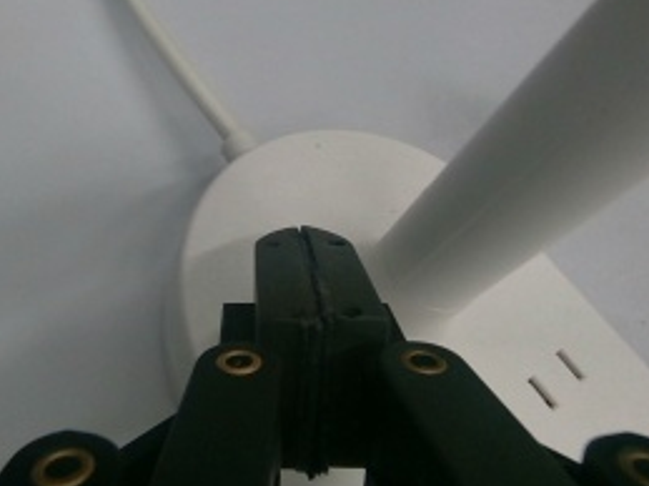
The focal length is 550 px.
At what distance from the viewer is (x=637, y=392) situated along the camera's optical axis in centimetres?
14.3

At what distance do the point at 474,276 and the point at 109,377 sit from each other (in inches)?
3.36

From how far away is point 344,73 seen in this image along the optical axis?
21.2cm

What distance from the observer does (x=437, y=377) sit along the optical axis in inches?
2.79

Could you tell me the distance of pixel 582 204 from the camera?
0.09m

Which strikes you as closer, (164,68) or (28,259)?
(28,259)

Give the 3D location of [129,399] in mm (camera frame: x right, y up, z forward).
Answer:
(-46, -37, 124)

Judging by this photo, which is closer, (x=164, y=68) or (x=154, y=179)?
(x=154, y=179)

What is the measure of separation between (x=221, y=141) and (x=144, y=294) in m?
0.06

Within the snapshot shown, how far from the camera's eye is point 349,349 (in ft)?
0.25

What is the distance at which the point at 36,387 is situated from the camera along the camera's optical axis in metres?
0.12

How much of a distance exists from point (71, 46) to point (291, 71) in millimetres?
78

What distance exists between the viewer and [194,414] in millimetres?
60

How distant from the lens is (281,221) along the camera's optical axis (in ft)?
0.42

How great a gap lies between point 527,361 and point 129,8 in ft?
0.56

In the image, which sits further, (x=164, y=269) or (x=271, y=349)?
(x=164, y=269)

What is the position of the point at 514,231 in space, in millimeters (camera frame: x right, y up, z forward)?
(30, 2, 92)

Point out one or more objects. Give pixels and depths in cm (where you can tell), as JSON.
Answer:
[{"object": "tube", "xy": [582, 101], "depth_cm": 7.4}, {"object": "white cable", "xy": [164, 48]}]
